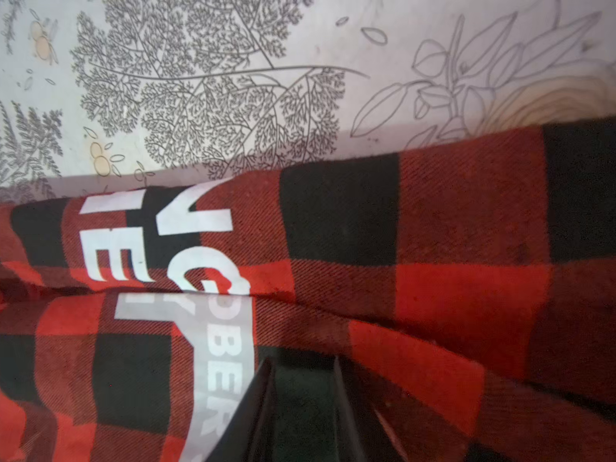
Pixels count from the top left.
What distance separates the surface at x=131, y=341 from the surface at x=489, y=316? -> 13.2 centimeters.
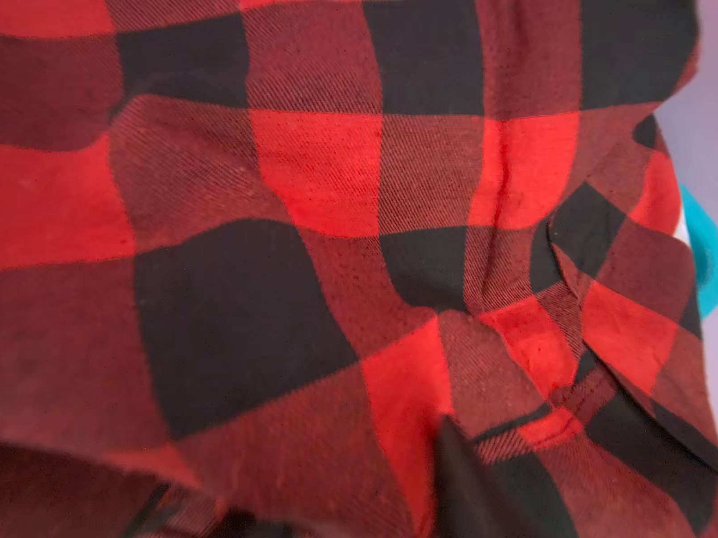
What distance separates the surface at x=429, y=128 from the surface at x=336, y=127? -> 3.2 centimeters.
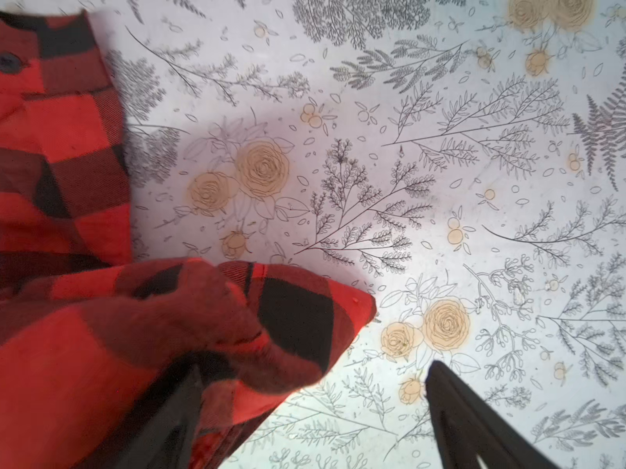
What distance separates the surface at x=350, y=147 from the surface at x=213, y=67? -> 11.4 centimeters.
